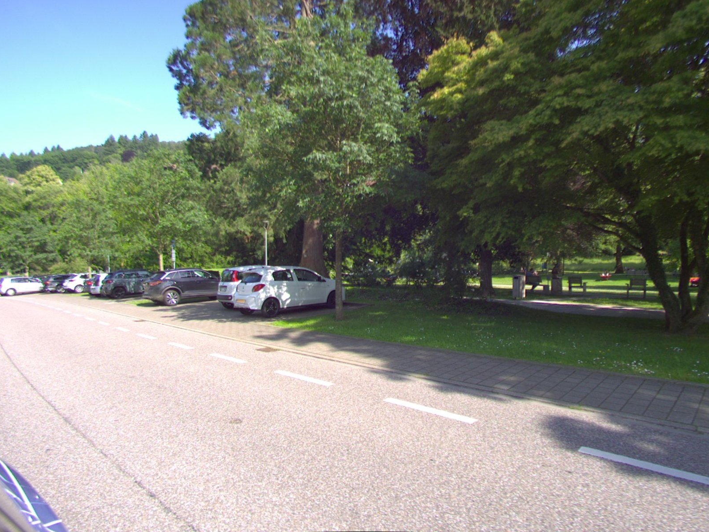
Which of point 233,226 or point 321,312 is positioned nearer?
point 321,312

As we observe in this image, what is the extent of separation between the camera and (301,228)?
39093mm

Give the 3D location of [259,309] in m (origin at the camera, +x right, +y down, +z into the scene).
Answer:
(-2.78, 1.24, 13.03)

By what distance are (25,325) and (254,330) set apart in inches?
331

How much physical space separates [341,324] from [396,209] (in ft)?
10.2

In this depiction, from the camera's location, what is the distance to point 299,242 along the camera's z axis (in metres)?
40.2

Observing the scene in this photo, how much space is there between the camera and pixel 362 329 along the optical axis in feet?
32.7

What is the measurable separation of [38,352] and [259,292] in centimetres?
550

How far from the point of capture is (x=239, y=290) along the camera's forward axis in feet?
45.0

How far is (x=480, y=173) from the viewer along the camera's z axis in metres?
8.88

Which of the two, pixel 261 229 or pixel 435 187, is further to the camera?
pixel 261 229

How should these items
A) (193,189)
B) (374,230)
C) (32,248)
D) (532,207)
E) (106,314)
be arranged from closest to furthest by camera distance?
(532,207)
(374,230)
(106,314)
(193,189)
(32,248)

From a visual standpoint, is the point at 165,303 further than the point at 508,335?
Yes

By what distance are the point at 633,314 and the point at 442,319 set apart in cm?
665

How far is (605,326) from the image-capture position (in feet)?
36.0

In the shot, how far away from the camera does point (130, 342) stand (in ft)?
32.2

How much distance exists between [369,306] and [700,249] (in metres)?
8.93

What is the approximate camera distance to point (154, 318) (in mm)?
15282

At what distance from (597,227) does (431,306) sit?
5.20 metres

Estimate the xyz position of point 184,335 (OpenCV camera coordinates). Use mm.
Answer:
(-4102, 1638, 10810)

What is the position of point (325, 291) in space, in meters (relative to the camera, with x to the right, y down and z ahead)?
(-0.95, 0.82, 14.62)

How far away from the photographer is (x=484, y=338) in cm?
851

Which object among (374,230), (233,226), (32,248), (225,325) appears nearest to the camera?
(225,325)
